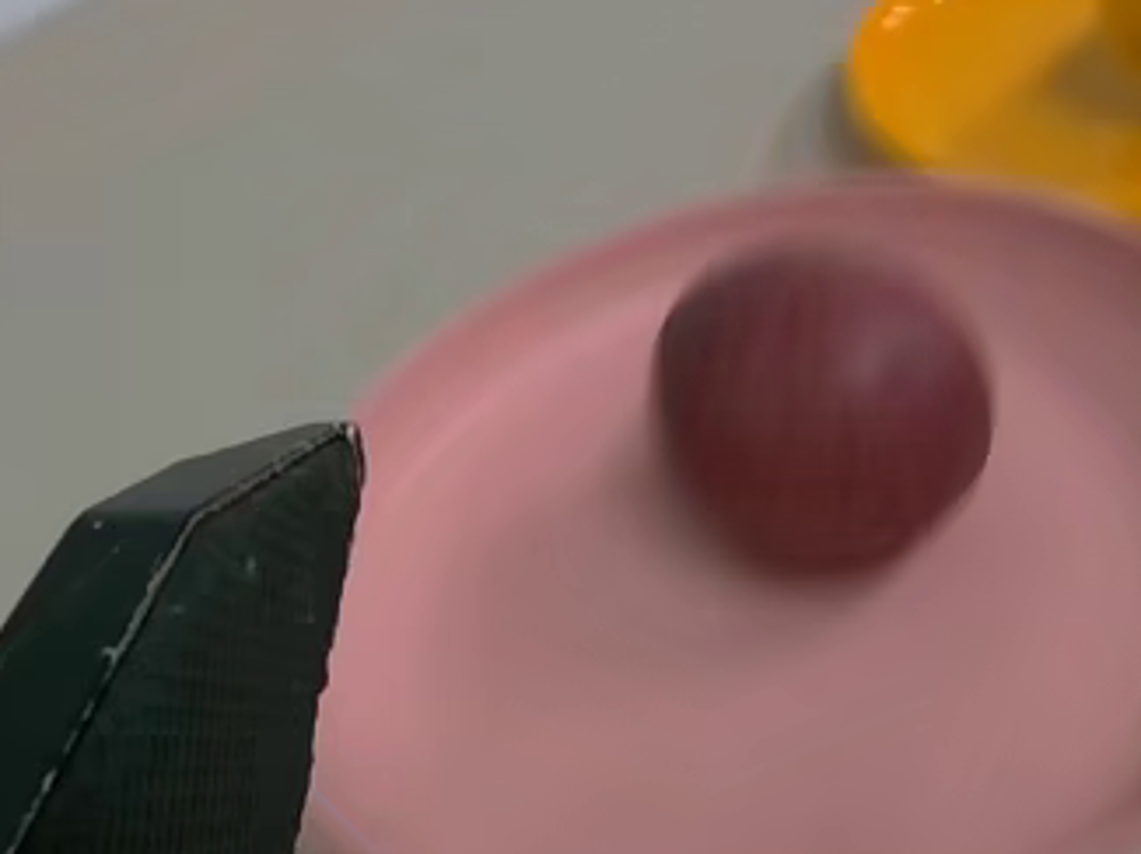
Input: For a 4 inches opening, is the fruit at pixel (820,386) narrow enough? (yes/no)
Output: yes
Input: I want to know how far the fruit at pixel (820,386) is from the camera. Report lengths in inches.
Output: 9 inches
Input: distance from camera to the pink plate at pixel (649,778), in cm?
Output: 23 centimetres
